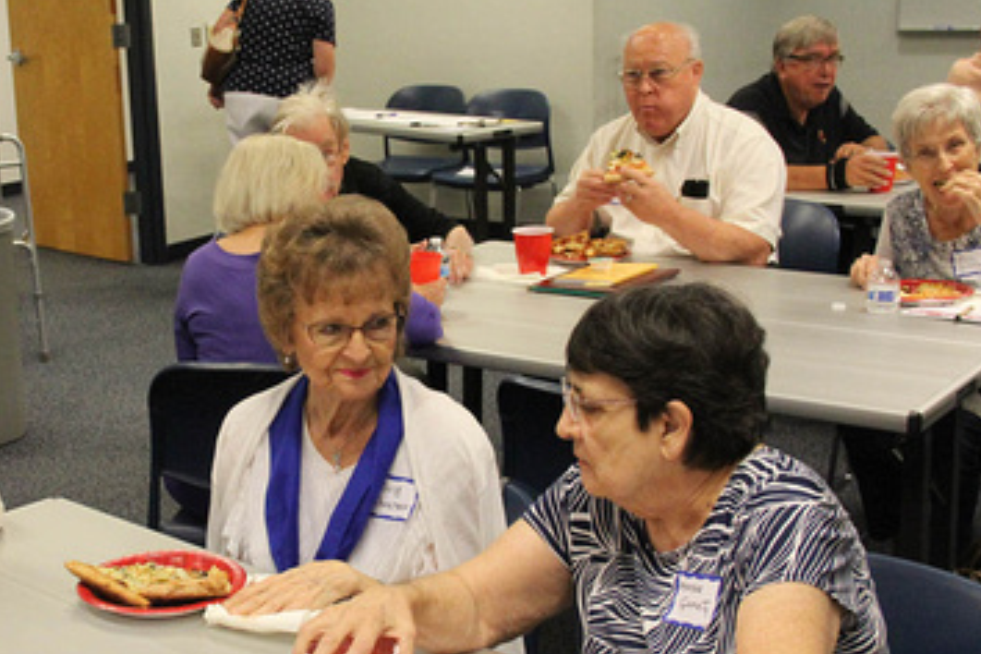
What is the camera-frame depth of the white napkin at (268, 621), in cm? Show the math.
Opposite edges: (205, 608), (315, 616)
Real size across the view ~ 15.1 cm
Size in pixels = sqrt((315 - 205)**2 + (616 - 608)**2) = 110 px
Focal length ~ 1410 px
Depth = focal length * real size / size in pixels = 1410 * 15.1 / 110 = 193.6 cm
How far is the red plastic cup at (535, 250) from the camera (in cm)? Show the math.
Opposite edges: (533, 225), (534, 274)
Real size across the view ~ 14.3 cm
Size in pixels = sqrt((534 - 533)**2 + (274 - 225)**2) = 49 px
Depth = focal length * real size / size in pixels = 1410 * 14.3 / 49 = 411.5 cm
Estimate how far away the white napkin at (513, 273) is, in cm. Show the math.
Opposite edges: (476, 267), (559, 274)
Real size across the view ~ 24.8 cm
Size in pixels = sqrt((559 - 476)**2 + (274 - 267)**2) = 83 px
Depth = focal length * real size / size in pixels = 1410 * 24.8 / 83 = 421.3 cm
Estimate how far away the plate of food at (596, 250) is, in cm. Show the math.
Opposite edges: (552, 253), (629, 243)
Real size across the view ~ 23.6 cm
Size in pixels = sqrt((629 - 552)**2 + (253 - 243)**2) = 78 px
Depth = focal length * real size / size in pixels = 1410 * 23.6 / 78 = 426.6 cm
